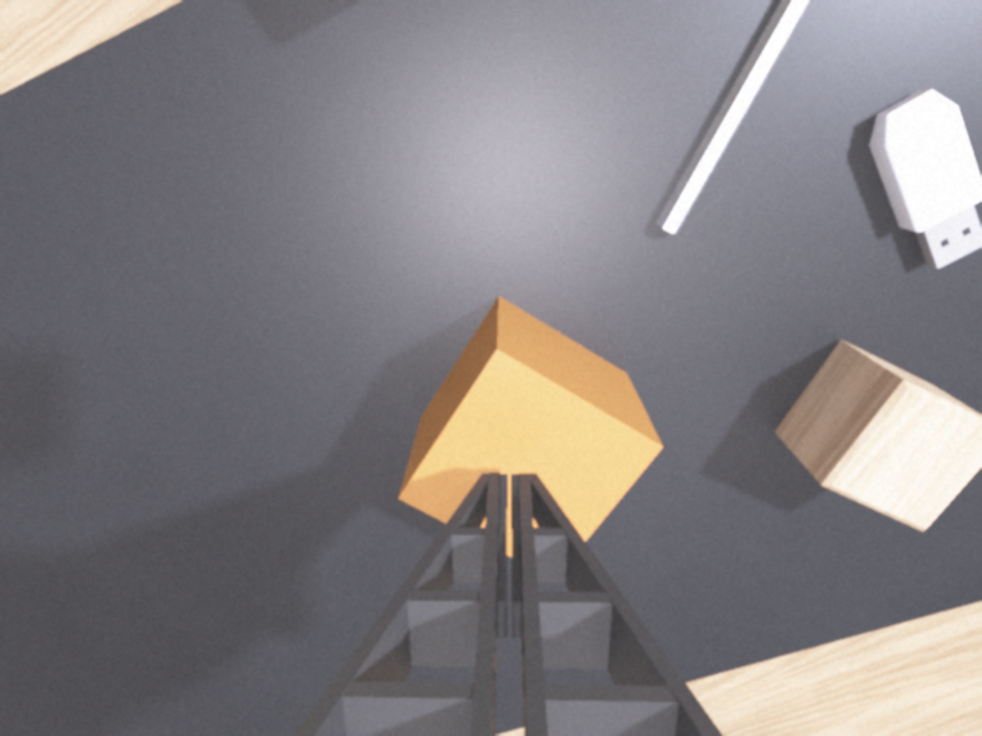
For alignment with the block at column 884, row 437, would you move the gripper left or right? right
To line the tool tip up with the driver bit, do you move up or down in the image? up
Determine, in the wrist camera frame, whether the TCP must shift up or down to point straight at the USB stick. up
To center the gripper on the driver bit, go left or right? right
